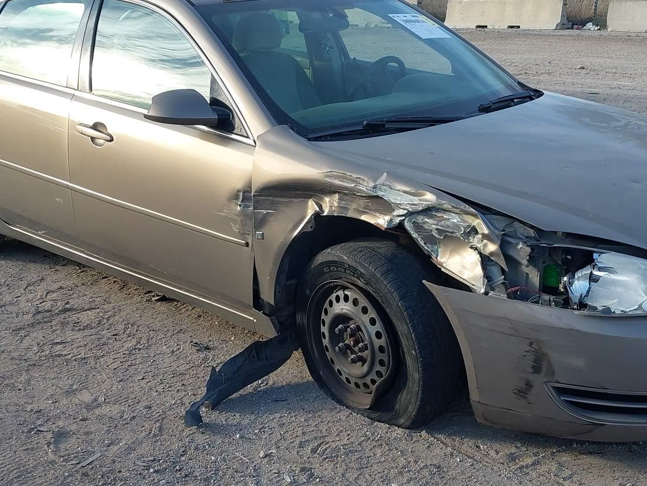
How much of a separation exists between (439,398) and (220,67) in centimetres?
167

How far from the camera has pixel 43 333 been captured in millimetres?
4688

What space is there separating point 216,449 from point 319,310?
0.67 metres

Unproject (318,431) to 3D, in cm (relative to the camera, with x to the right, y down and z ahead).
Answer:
(-2, 73, 375)

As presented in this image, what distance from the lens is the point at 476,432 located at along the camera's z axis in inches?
147

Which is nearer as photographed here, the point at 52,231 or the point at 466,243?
the point at 466,243

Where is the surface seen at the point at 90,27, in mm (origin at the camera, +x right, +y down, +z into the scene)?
(-1134, -1049, 4700)

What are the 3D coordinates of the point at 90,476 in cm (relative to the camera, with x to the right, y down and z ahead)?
(-83, 83, 346)

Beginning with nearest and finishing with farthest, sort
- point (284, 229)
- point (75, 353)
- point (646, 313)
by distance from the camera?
point (646, 313) → point (284, 229) → point (75, 353)

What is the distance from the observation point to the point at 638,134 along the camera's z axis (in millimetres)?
4190

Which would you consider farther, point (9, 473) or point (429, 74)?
point (429, 74)

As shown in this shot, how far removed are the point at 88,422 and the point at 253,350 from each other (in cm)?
72

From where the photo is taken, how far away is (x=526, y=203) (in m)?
3.33

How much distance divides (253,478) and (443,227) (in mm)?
1121

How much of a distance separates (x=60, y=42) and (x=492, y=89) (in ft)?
7.12

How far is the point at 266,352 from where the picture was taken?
161 inches

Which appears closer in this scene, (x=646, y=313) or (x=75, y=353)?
(x=646, y=313)

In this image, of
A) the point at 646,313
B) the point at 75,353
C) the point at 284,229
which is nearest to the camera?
the point at 646,313

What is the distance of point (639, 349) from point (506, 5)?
22.1 metres

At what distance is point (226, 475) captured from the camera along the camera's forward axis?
347 cm

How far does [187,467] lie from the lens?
11.5 ft

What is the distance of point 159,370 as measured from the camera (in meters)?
4.30

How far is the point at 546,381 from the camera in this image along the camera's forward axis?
10.6ft
